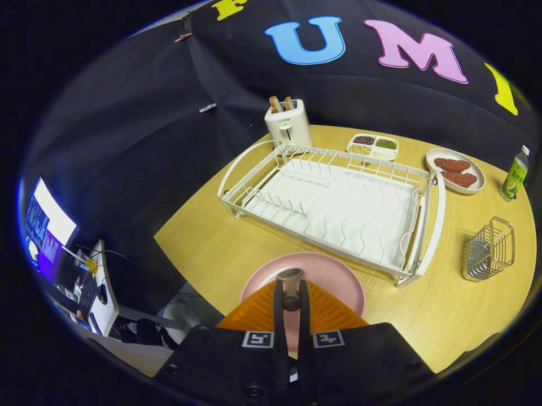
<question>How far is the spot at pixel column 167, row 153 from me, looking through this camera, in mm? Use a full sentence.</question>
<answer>In this image, the depth of the spot at pixel column 167, row 153 is roughly 842 millimetres.</answer>
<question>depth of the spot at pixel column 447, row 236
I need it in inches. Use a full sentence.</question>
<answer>The z-distance from the camera to the spot at pixel column 447, row 236 is 8.9 inches.</answer>
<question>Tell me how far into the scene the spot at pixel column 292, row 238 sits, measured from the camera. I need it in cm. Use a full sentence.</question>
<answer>The spot at pixel column 292, row 238 has a depth from the camera of 35.5 centimetres.</answer>
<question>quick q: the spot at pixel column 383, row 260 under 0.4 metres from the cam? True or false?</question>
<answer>true</answer>
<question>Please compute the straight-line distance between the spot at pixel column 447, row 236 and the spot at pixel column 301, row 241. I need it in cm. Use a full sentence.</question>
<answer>Going straight from the spot at pixel column 447, row 236 to the spot at pixel column 301, row 241 covers 29.9 centimetres.</answer>
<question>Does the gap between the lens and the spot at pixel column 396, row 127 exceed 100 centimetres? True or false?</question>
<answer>false</answer>
